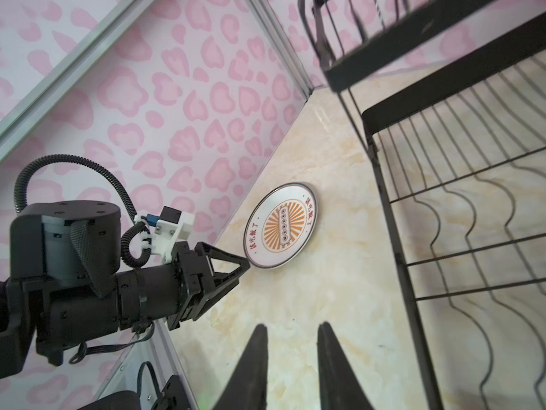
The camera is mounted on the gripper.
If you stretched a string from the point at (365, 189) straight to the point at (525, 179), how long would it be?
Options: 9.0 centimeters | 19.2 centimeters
19.2 centimeters
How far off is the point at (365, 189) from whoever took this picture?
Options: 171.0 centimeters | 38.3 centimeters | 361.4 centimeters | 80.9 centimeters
38.3 centimeters
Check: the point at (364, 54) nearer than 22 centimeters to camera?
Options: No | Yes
Yes
